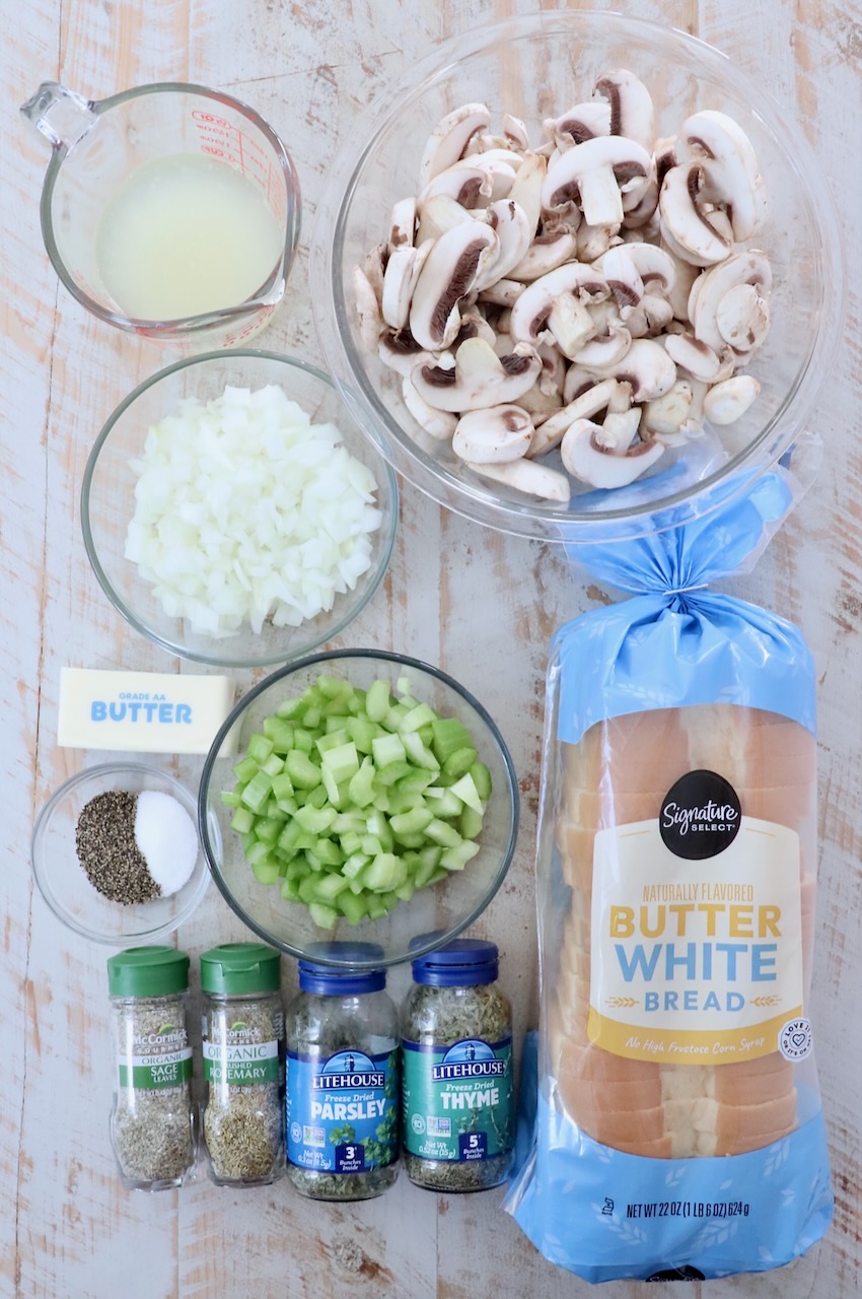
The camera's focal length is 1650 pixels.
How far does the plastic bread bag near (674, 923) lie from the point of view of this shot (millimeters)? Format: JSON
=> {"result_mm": 703}
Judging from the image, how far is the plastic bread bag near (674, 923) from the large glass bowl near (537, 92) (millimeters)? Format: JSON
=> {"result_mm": 366}
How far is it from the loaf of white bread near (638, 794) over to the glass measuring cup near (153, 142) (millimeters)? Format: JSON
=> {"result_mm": 369}
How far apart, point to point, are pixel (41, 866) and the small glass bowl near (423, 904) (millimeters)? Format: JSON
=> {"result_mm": 182}
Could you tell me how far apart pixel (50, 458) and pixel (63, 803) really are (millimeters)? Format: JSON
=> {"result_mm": 165}
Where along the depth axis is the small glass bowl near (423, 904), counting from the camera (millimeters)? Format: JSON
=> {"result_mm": 767}
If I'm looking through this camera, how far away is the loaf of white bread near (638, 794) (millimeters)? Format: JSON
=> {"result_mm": 702}
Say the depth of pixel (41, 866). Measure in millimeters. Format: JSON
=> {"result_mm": 780}
